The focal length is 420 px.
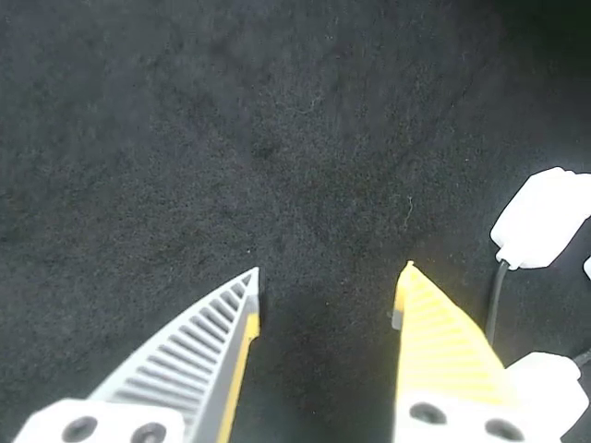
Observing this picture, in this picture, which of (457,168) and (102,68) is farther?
(457,168)

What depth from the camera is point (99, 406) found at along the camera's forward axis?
0.076 meters

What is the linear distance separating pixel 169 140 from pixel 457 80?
161mm

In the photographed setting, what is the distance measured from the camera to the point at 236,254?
7.13 inches

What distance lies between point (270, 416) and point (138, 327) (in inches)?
2.52

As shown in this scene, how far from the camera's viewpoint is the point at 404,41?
232 mm

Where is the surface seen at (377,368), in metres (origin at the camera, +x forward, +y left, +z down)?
(0.186, -0.041, 0.068)

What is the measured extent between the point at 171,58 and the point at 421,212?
0.462 ft

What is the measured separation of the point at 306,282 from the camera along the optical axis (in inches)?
7.33

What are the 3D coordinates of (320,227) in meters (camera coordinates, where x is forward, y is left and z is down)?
(0.194, -0.016, 0.005)

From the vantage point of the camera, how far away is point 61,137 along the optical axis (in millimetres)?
174

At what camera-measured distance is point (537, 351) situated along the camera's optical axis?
21.0 cm

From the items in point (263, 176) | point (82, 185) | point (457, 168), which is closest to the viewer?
point (82, 185)

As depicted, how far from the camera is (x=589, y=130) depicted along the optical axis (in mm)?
254

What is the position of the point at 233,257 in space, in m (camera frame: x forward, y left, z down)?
(0.180, 0.023, 0.018)

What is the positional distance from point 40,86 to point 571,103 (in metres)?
0.287

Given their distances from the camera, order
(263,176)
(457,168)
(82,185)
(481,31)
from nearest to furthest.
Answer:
(82,185) → (263,176) → (457,168) → (481,31)

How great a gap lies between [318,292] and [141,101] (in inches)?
4.53

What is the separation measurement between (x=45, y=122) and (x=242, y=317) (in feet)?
0.407

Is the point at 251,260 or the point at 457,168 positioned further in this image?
the point at 457,168

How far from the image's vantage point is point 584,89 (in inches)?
10.24

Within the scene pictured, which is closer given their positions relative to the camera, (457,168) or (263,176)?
(263,176)

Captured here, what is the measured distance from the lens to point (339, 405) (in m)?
0.179
